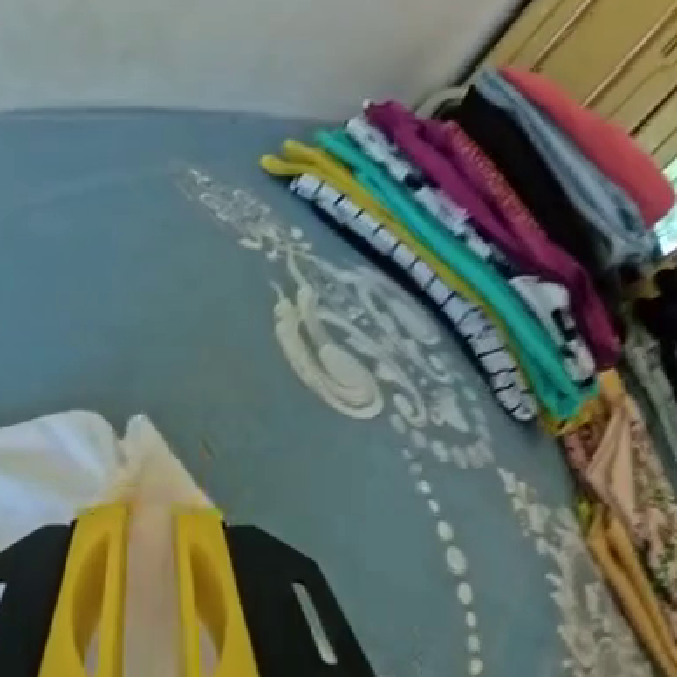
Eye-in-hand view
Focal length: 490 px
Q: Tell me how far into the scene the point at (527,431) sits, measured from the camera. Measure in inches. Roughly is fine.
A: 20in
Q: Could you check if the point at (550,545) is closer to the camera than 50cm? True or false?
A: True
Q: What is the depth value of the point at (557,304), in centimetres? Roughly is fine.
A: 46cm
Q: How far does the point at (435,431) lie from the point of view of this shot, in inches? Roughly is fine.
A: 15in
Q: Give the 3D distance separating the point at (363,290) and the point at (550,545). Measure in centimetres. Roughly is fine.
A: 27cm
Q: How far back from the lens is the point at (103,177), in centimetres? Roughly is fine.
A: 35cm
